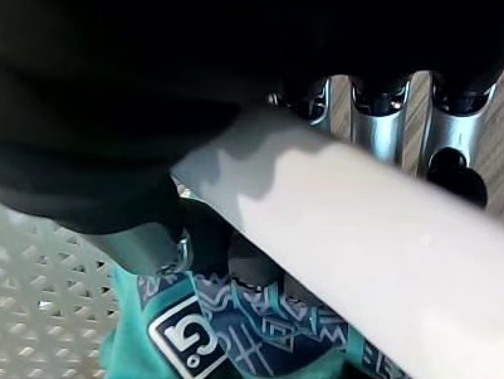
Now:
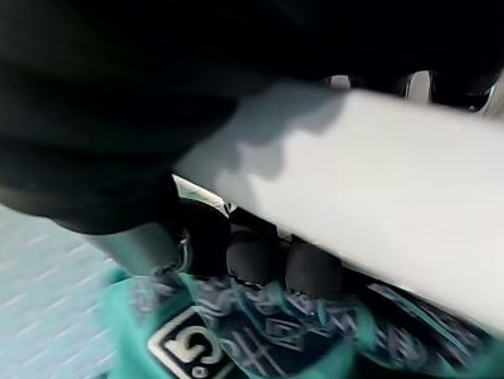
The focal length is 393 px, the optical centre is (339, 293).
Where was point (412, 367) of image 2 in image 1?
moved
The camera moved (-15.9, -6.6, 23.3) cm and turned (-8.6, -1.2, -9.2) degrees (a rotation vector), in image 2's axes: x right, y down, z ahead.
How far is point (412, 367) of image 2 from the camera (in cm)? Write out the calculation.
Same point in image 1: it moved, so can't triangulate
Estimated depth ≈ 10.7 cm
